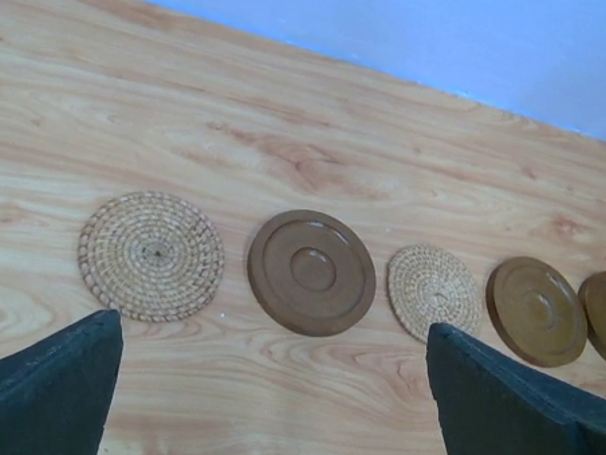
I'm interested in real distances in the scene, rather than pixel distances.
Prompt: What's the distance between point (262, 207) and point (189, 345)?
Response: About 13.8 cm.

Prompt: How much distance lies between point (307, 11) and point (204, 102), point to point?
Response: About 14.5 cm.

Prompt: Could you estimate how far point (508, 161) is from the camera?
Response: About 60.6 cm.

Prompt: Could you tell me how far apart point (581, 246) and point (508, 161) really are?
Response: About 12.1 cm.

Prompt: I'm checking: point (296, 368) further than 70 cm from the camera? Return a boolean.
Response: False

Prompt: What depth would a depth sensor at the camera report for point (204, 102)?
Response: About 48.1 cm.

